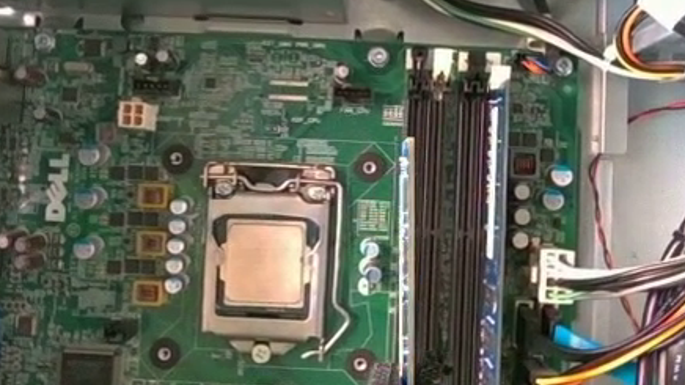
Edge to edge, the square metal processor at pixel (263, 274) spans 3.1 cm.
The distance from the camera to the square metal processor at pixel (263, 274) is 23.5 cm.
